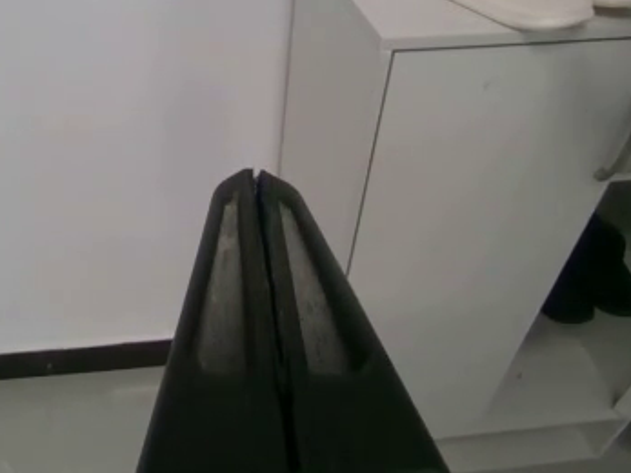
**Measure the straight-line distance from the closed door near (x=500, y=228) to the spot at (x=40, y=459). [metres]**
0.721 m.

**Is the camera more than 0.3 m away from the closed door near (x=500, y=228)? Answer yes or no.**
Yes.

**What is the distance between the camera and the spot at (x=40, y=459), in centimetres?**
83.7 cm.

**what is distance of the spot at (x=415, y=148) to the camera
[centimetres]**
46.6 cm.

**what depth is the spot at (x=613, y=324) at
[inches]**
35.8 in.

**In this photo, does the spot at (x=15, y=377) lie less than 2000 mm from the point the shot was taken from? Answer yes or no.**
Yes.

